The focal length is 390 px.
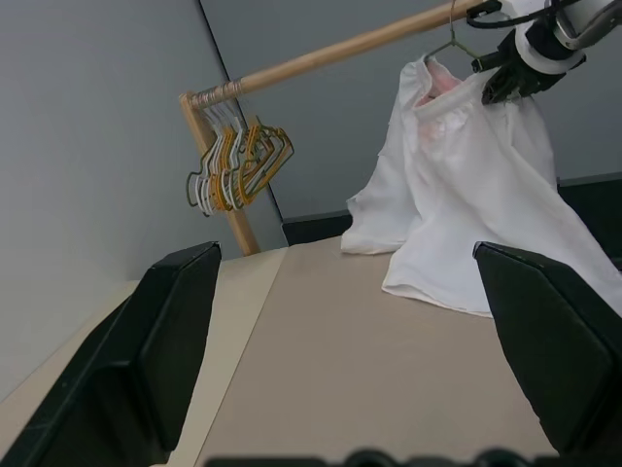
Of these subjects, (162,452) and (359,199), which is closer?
(162,452)

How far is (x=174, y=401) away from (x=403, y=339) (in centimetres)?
37.3

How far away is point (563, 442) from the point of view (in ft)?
0.228

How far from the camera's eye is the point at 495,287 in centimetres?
9.5

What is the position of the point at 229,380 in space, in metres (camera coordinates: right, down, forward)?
(-0.094, 0.172, 0.441)

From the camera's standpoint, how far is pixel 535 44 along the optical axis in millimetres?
389

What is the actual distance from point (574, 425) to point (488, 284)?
0.038 m

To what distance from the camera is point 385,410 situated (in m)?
0.338

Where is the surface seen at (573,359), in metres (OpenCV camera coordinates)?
(0.046, 0.022, 0.066)

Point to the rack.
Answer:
[321, 58]

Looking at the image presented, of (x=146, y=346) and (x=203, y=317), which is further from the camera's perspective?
(x=203, y=317)

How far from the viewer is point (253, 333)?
0.515 meters

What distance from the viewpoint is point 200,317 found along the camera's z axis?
0.084 m

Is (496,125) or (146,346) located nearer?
(146,346)

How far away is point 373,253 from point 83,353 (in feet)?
1.833

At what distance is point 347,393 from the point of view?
0.369 metres

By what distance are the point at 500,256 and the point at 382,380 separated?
0.311 meters

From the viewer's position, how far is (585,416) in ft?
0.210
